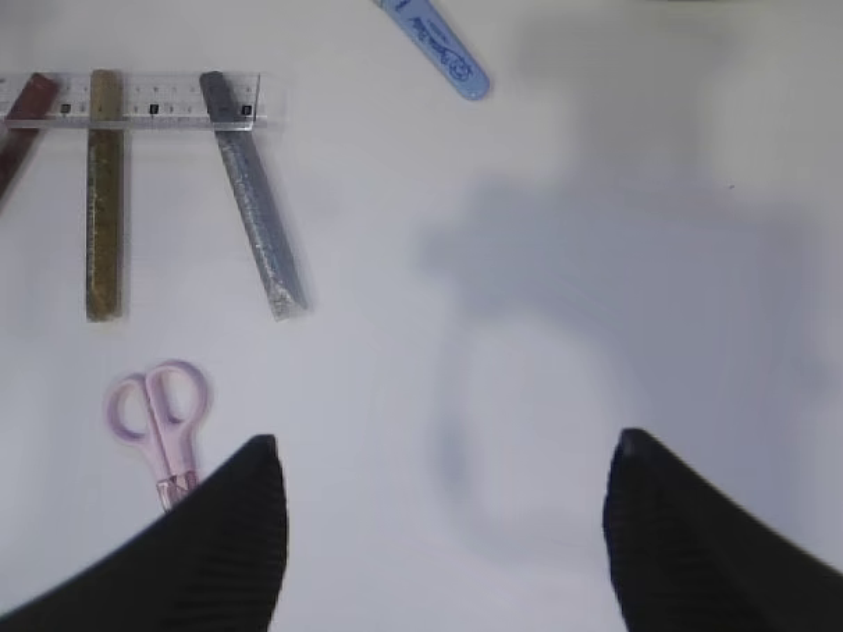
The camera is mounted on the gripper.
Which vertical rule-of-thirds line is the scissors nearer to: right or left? left
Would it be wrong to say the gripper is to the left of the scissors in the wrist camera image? yes
